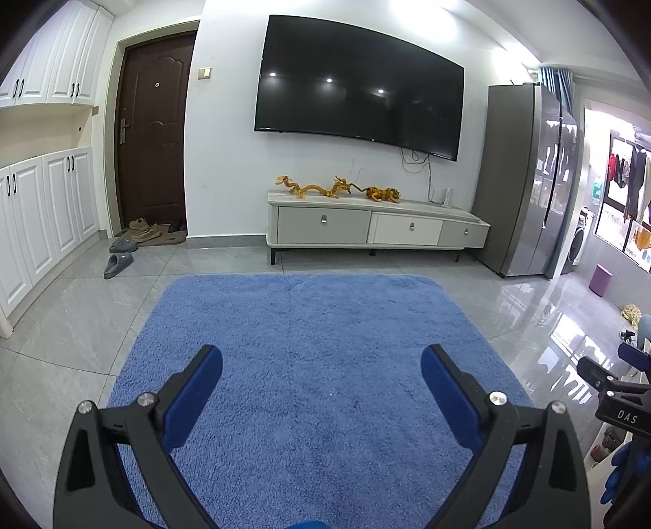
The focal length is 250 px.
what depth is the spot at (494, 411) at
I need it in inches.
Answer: 2.3 inches
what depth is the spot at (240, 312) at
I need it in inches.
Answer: 15.6 inches
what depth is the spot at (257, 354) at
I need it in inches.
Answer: 12.7 inches
